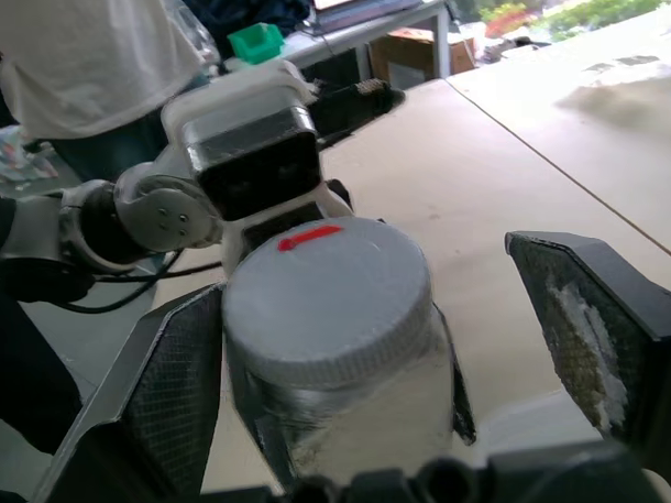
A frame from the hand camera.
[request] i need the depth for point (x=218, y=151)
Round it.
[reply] around 13 cm
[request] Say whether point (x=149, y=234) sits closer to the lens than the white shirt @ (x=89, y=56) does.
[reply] yes
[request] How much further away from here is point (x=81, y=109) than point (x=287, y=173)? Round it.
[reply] around 80 cm
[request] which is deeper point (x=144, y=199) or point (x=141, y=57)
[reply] point (x=141, y=57)
